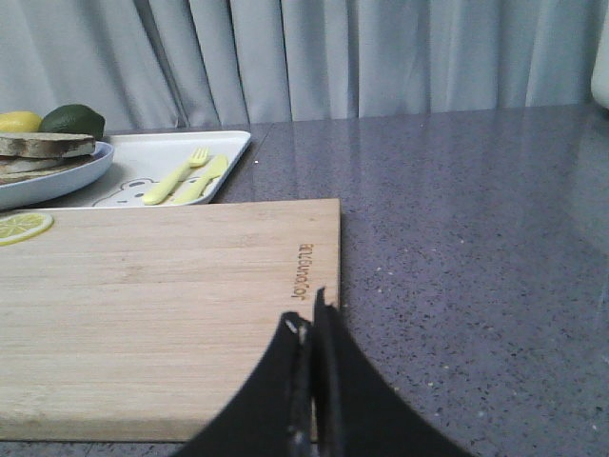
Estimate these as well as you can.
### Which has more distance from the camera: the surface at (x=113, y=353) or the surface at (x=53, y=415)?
The surface at (x=113, y=353)

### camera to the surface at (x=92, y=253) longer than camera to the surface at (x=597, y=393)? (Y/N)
Y

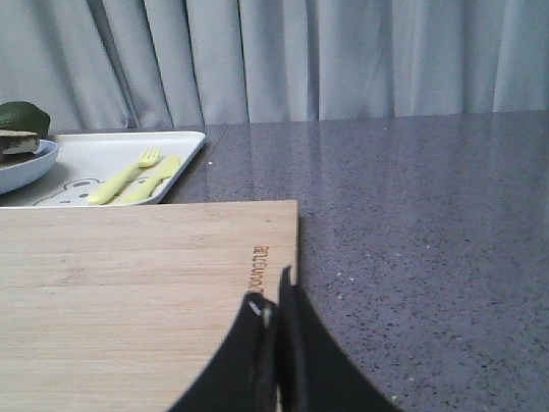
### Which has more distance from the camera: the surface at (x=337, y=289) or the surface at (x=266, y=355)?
The surface at (x=337, y=289)

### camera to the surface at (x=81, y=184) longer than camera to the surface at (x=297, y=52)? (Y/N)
N

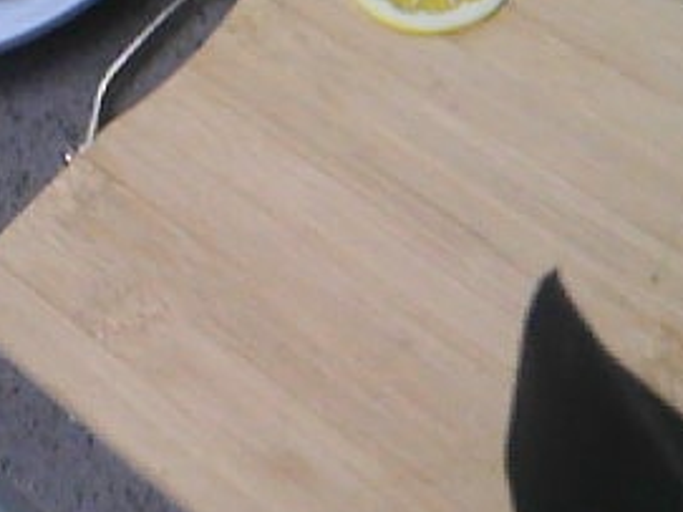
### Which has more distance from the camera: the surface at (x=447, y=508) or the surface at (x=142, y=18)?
The surface at (x=142, y=18)

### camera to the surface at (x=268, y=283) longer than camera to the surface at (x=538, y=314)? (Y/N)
Y

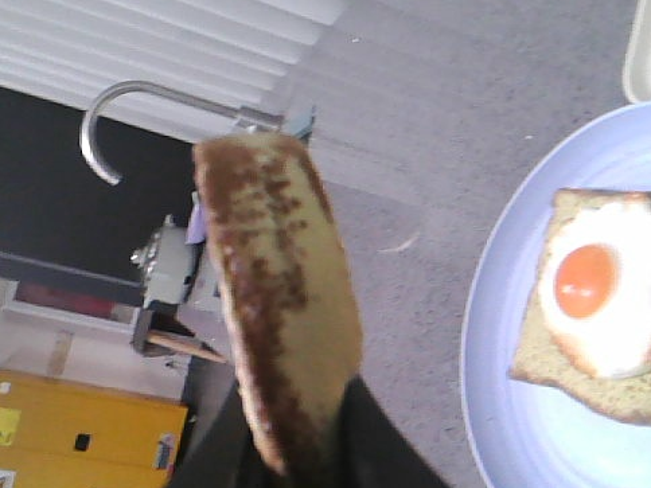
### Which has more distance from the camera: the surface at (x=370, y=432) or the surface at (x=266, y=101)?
The surface at (x=266, y=101)

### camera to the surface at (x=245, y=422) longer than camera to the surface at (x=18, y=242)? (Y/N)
N

